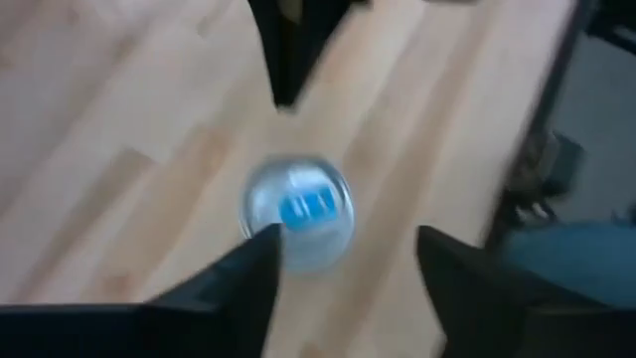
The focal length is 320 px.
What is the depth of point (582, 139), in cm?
29.6
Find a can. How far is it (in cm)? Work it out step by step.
Pixel: (299, 213)
Opposite edges: (242, 215), (354, 215)
Apparent size = 354 − 242 = 112 px
Real size ≈ 5.1 cm
Distance = focal length × real size ÷ apparent size = 320 × 5.1 ÷ 112 = 14.6 cm
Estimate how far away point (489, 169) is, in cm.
29.8
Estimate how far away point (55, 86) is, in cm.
29.6
